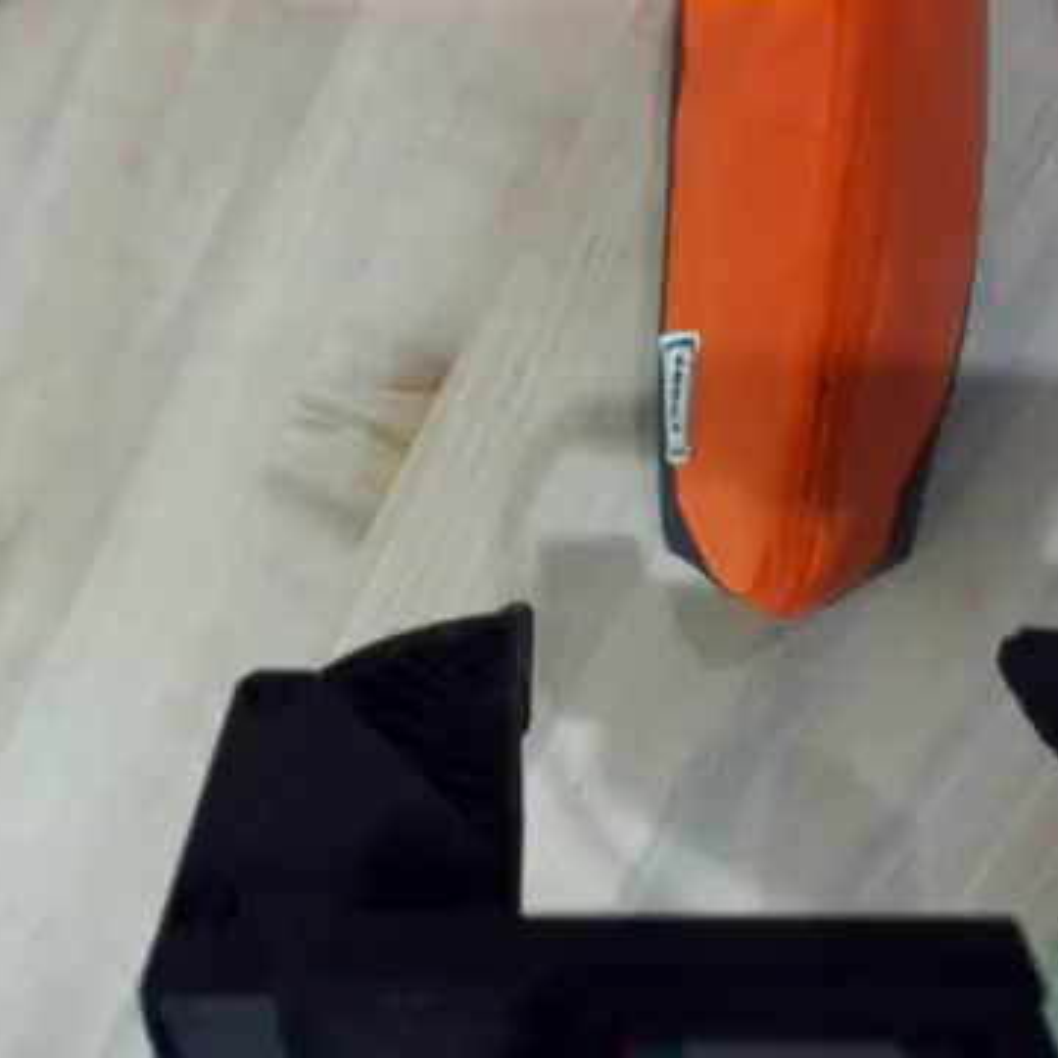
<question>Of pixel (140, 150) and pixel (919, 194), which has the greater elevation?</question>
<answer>pixel (919, 194)</answer>
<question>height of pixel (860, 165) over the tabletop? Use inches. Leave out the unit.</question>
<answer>3.4</answer>
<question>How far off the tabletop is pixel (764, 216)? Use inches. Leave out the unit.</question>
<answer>3.0</answer>
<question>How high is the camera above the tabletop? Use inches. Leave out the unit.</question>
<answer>13.8</answer>
